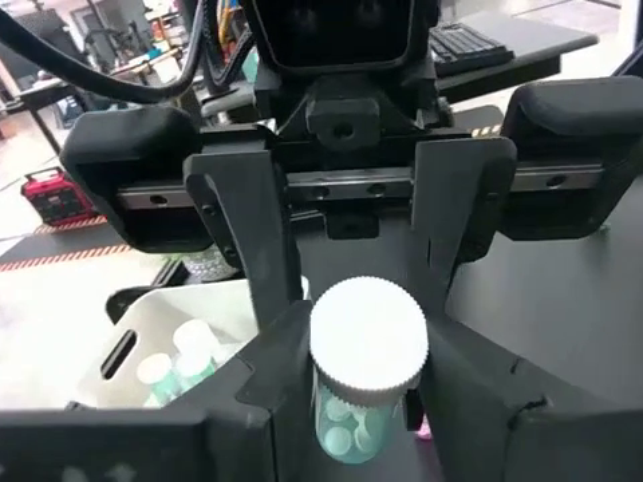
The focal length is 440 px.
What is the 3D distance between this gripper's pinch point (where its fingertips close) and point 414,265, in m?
0.024

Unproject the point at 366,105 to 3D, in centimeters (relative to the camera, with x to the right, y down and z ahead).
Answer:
(1.4, -4.2, 13.5)

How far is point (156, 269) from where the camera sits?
7.703 feet

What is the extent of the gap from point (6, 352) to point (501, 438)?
261.7 centimetres

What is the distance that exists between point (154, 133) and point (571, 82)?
0.130 m

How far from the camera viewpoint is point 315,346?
0.087 m

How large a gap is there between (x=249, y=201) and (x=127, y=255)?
2.710 m

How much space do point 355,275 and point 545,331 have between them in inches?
8.32

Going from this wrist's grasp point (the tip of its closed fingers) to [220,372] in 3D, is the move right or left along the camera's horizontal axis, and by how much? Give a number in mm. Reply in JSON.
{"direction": "left", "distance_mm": 27}

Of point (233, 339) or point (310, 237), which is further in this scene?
point (310, 237)

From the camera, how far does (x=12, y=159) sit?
14.022ft

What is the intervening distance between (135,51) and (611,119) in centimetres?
475.6

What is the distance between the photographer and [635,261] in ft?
1.326

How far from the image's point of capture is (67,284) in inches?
98.47

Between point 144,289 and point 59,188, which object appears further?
point 59,188

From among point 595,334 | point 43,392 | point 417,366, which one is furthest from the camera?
point 43,392

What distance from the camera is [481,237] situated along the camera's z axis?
0.487 feet

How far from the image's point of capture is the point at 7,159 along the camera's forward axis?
432.1 cm

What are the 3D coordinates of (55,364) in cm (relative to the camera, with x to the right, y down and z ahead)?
(-117.2, 54.6, 190.0)

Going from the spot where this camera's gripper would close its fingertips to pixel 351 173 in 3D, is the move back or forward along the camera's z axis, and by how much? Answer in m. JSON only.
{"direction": "forward", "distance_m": 0.043}

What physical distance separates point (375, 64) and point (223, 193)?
64 millimetres

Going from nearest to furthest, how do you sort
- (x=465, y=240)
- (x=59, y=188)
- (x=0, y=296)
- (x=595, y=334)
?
(x=465, y=240), (x=595, y=334), (x=0, y=296), (x=59, y=188)

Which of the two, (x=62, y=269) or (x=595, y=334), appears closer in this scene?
(x=595, y=334)

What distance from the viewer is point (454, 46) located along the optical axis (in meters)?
0.917

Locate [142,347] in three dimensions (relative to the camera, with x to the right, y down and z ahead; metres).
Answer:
(-0.181, 0.108, 0.439)

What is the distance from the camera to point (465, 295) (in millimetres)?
432

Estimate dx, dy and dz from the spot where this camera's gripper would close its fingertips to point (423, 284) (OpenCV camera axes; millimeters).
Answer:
(18, -8, 12)
